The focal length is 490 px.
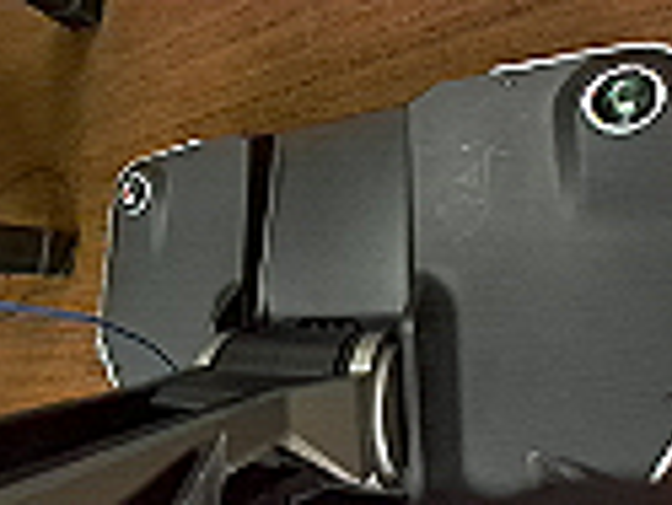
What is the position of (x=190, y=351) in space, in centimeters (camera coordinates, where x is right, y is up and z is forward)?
(-16.8, -11.5, 55.3)

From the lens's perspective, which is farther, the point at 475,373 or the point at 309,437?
the point at 475,373

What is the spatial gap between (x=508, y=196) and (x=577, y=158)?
0.201 feet

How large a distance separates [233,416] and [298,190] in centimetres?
36.2

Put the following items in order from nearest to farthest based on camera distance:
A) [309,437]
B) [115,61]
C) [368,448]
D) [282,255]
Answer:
1. [309,437]
2. [368,448]
3. [282,255]
4. [115,61]

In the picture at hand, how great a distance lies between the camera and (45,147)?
0.92m

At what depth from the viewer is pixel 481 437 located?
1.329ft

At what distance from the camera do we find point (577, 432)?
0.39 m

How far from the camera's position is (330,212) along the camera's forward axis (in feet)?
1.82

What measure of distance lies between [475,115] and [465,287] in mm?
161

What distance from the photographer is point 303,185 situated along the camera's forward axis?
1.908 feet

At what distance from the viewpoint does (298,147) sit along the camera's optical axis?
601 mm

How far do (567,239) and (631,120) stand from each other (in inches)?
4.10

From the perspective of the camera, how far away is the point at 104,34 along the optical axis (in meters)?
0.91

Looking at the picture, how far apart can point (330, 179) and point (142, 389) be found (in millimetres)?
327

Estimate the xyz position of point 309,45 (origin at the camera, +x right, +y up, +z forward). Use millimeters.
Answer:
(-38, 290, 681)

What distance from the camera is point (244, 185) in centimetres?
56.6

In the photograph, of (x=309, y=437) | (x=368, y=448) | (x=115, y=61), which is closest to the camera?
(x=309, y=437)

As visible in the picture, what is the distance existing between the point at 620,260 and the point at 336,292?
0.850 ft

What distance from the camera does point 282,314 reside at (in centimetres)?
54.6

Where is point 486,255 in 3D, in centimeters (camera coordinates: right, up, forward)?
(13.1, -0.2, 43.5)

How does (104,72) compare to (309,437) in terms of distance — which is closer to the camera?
(309,437)

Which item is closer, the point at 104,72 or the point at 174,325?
the point at 174,325
